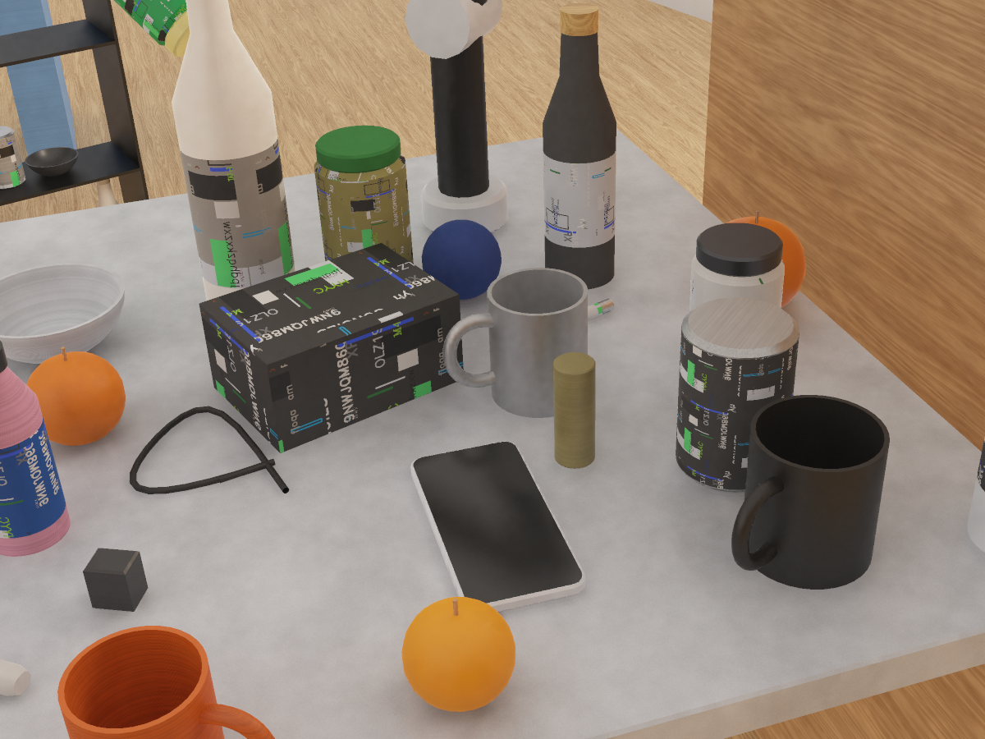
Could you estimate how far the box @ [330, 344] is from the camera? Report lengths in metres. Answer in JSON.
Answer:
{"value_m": 0.890}
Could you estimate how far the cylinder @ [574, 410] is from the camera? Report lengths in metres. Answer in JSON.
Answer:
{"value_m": 0.851}
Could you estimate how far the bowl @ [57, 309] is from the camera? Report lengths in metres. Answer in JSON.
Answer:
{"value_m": 1.075}
